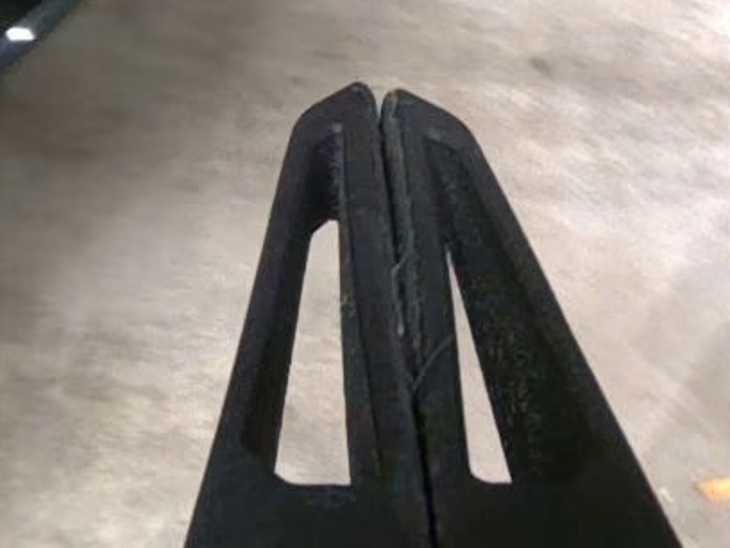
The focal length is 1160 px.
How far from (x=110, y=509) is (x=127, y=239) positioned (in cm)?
19.1

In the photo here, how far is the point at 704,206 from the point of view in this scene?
919 millimetres

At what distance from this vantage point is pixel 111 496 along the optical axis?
2.488 ft

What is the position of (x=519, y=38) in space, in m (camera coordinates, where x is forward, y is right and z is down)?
(0.947, 0.126, -0.195)

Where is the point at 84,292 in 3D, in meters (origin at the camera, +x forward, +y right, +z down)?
(0.805, -0.198, 0.013)

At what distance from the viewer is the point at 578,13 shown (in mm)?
967

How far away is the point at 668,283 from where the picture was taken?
2.914ft

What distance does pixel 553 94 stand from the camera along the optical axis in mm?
934

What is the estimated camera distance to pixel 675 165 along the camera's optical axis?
3.048ft

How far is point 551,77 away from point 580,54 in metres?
0.036

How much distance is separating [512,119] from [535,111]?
22 mm

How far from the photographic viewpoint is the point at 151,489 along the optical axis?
765mm

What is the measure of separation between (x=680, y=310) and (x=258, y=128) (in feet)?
1.134

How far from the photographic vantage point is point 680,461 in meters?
0.841

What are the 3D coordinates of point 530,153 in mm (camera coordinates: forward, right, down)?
(910, 128, -96)

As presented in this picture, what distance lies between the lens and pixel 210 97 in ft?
2.883
